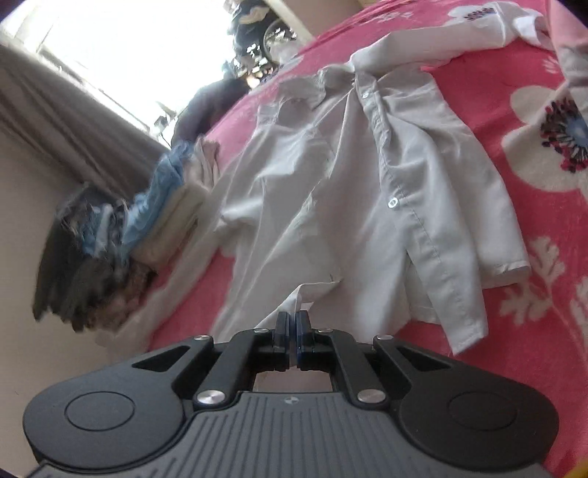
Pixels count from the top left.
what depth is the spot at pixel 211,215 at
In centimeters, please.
49.9 centimeters
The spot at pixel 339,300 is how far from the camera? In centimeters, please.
24.9 centimeters
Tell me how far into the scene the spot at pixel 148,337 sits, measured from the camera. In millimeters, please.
432 millimeters
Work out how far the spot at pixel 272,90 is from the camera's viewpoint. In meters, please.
0.654 meters
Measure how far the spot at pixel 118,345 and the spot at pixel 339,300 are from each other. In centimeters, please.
45.5 centimeters
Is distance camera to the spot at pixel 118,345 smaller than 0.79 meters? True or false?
true
